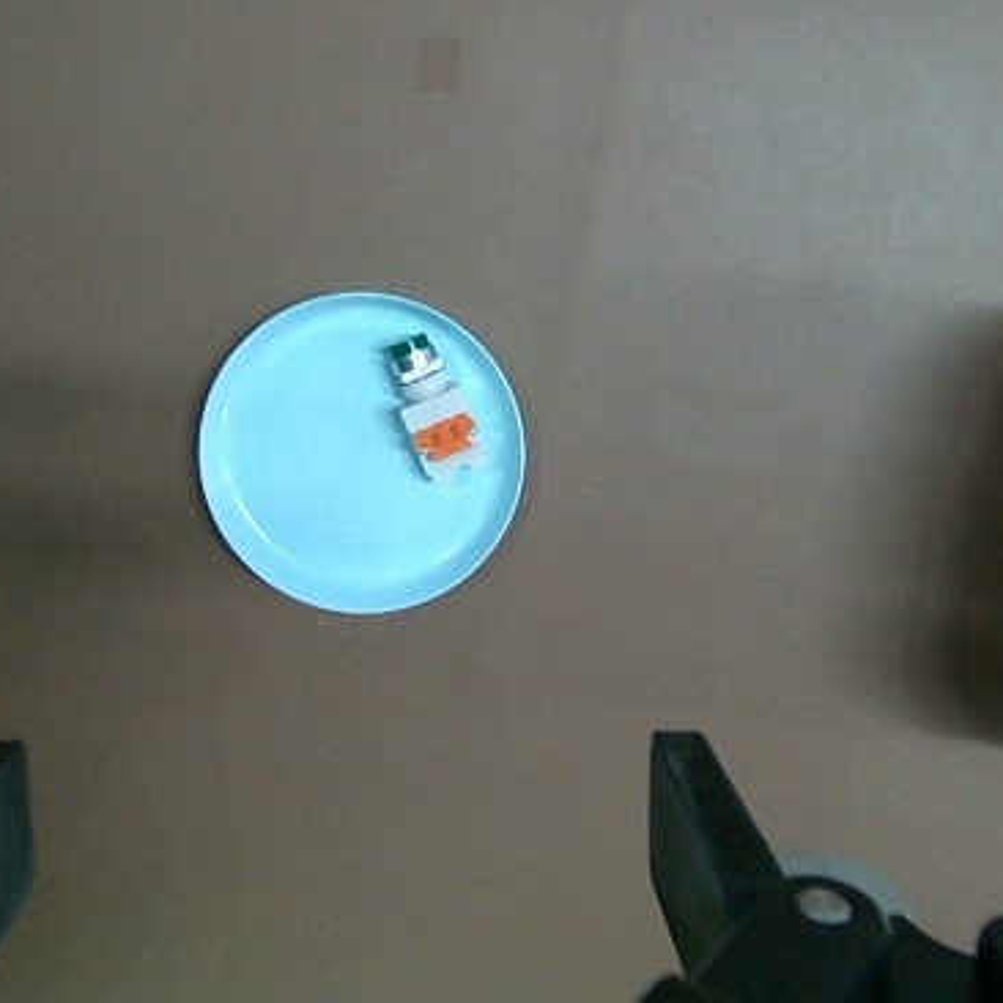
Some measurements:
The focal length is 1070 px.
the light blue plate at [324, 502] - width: 184 mm
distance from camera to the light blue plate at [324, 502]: 616 mm
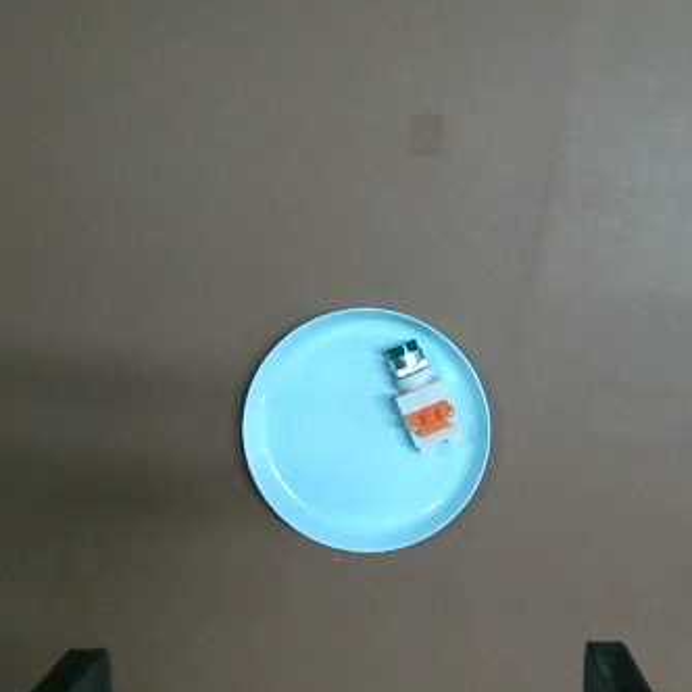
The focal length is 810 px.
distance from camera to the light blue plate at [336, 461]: 615 mm
